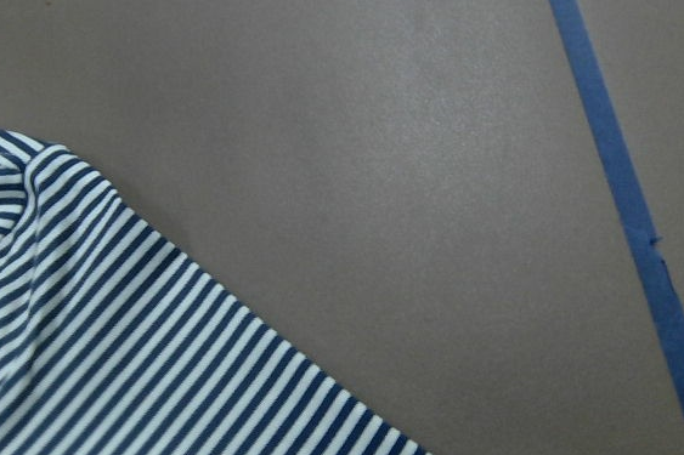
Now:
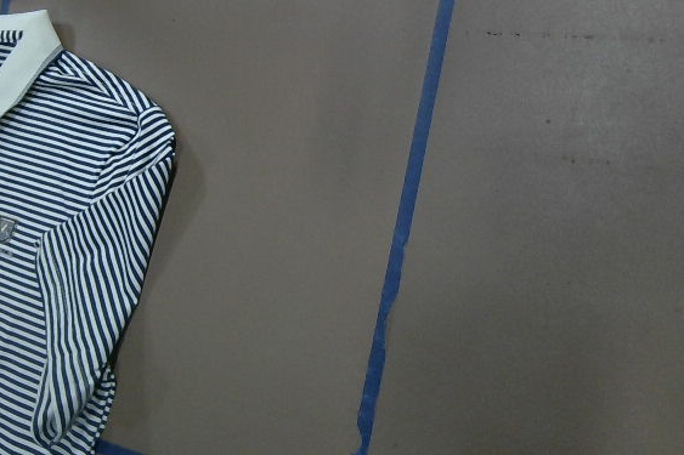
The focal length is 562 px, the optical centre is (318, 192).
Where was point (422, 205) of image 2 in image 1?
[645, 166]
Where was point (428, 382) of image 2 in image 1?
out of view
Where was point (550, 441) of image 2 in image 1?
out of view
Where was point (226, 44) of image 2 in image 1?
[163, 15]
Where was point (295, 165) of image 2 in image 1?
[378, 171]
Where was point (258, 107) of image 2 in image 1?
[263, 96]
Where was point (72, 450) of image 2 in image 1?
out of view
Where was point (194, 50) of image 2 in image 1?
[104, 39]
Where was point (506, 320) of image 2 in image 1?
out of view
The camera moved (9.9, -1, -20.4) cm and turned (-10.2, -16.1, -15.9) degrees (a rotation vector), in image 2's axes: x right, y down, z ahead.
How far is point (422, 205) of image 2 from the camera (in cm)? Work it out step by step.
Same point in image 1: (645, 166)
Lens distortion: small
Corrected for the turn = (645, 166) rotated by (10.2, 16.1, 15.9) degrees = (918, 187)
Shift in x = 918 - 422 = 496 px
Pixels from centre = 918 - 318 = 600 px
Depth = (focal length × move right - pixels from centre × move ahead) / shift = (562 × 9.9 - 600 × (-20.4)) / 496 = (5563.8 - (-12240)) / 496 = 17803.8 / 496 = 35.9 cm
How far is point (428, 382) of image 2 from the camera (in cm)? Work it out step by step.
Same point in image 1: out of view, so can't triangulate
Estimated depth ≈ 33.3 cm
